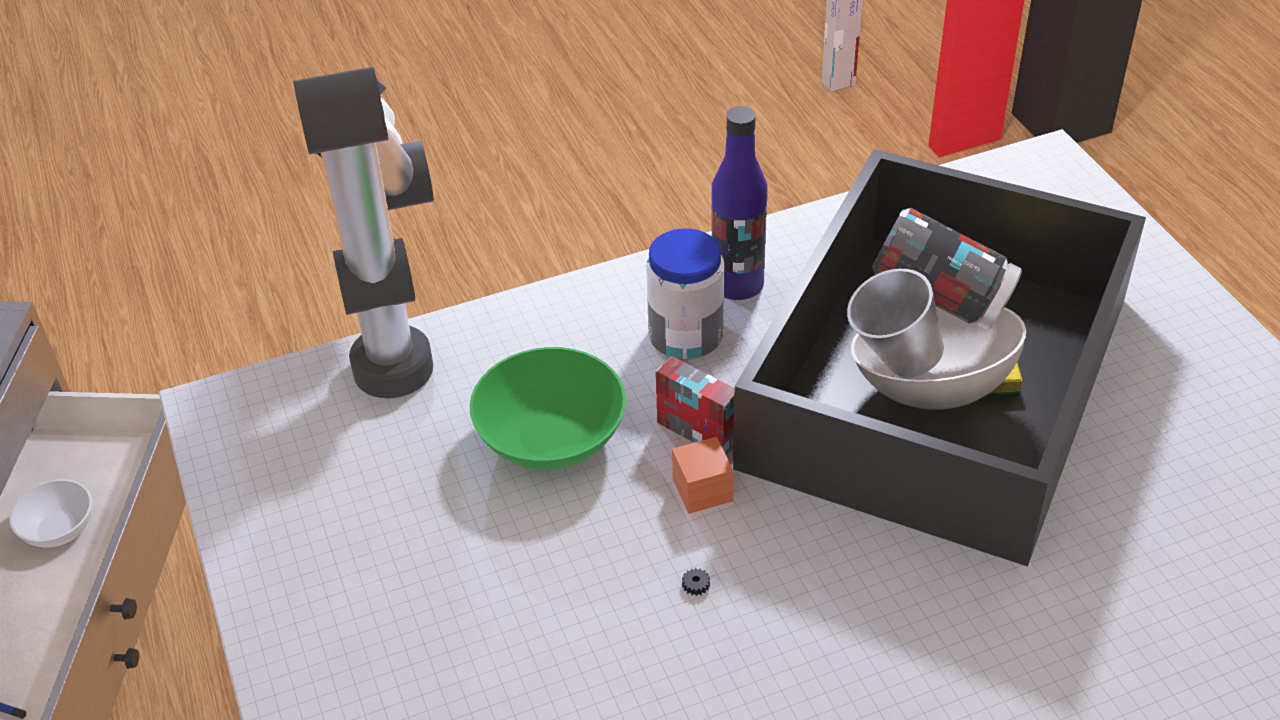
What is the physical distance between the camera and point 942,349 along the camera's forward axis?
151.0 centimetres

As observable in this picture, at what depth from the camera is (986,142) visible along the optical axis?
126.14 inches

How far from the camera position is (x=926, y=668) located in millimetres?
1362

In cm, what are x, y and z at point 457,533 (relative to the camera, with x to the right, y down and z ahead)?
(-17.7, 16.8, 148.7)

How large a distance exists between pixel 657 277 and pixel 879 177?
0.304 metres

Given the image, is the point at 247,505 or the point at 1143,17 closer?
the point at 247,505

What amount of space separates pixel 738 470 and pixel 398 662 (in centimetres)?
38.6

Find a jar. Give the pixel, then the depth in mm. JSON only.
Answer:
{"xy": [685, 293], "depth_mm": 1571}

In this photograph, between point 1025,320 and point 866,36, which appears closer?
point 1025,320

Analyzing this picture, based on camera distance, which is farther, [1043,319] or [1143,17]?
[1143,17]

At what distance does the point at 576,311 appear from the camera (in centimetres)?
170.5

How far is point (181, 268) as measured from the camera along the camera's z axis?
9.867 ft

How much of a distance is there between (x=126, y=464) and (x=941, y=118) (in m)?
1.763

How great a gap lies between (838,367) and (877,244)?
0.681ft

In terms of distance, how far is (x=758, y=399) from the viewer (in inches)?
56.95

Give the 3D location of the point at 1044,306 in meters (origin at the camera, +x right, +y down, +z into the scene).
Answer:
(0.445, -0.059, 1.683)

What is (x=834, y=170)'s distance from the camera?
124.56 inches

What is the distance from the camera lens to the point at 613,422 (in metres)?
1.543

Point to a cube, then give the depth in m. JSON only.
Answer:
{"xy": [702, 475], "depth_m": 1.468}
